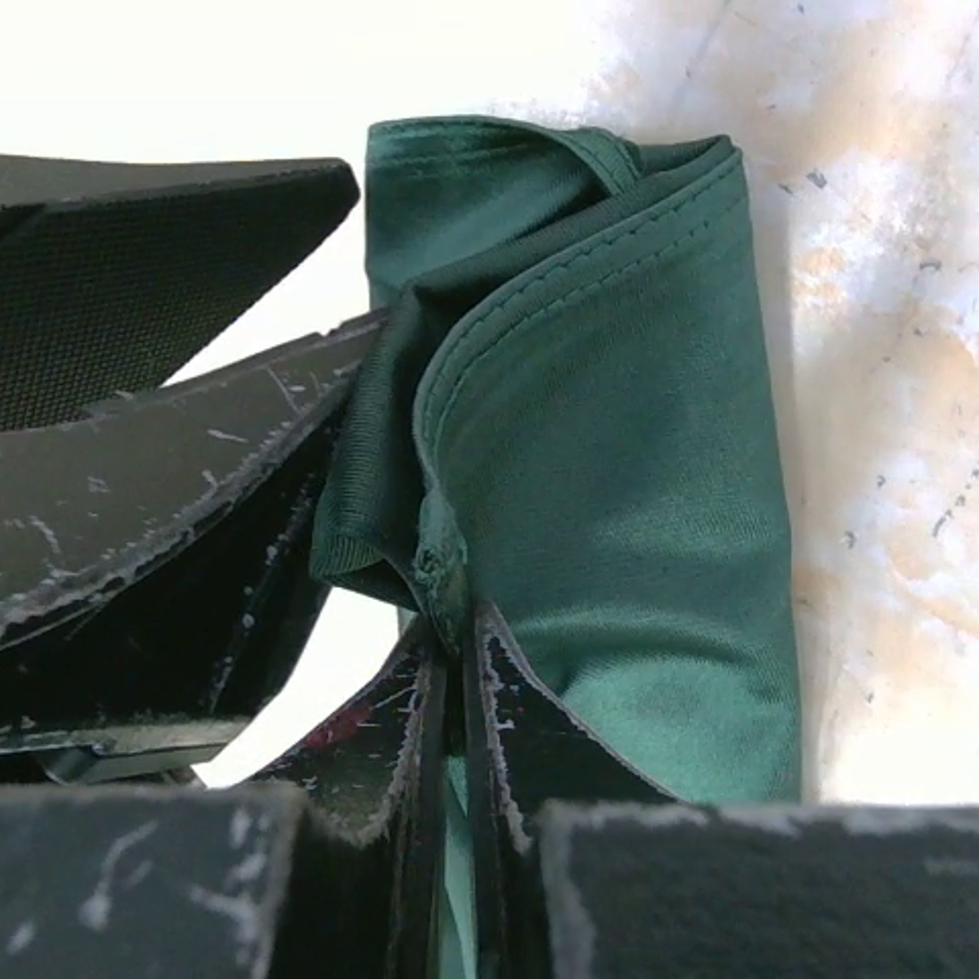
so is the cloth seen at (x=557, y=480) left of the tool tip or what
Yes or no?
no
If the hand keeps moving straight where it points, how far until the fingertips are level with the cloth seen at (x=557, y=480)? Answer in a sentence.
That'd be 0.5 in.
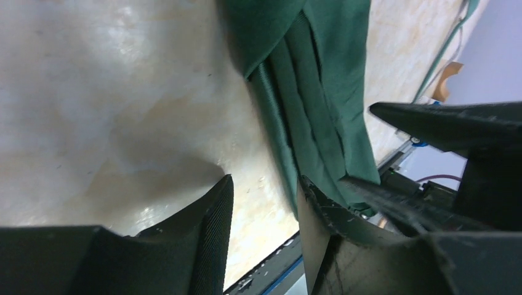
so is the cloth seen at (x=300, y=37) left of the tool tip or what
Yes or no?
no
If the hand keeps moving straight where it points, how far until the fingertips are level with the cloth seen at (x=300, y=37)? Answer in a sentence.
That'd be 1.7 in.
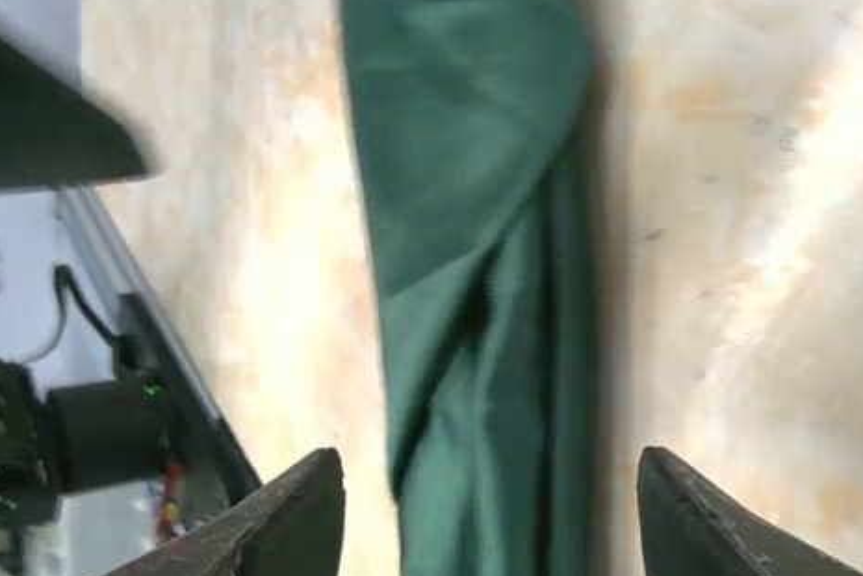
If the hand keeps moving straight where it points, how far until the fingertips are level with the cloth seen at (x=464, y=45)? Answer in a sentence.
That'd be 4.0 in.
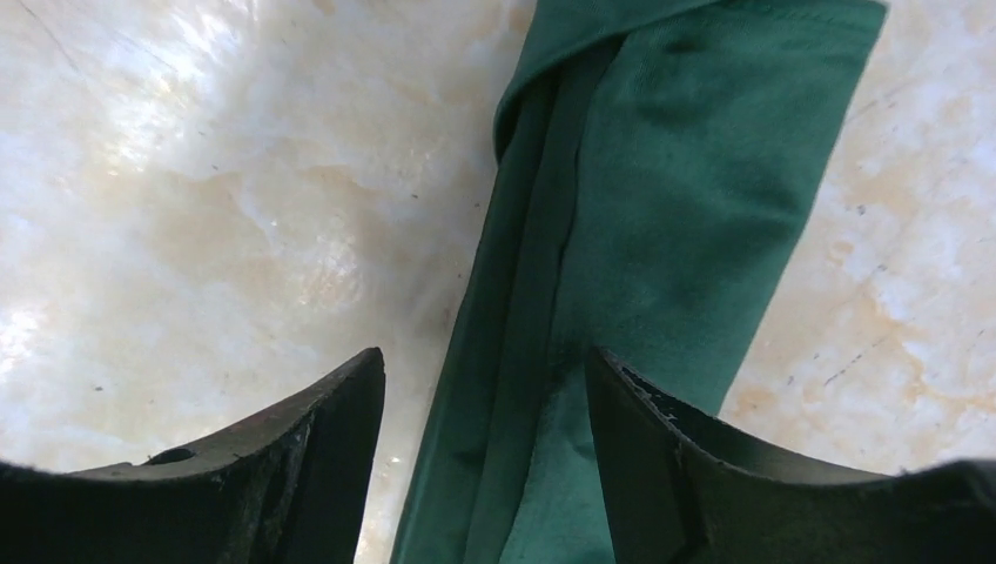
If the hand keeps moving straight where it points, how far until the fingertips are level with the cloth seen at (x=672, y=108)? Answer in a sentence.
That'd be 1.8 in.
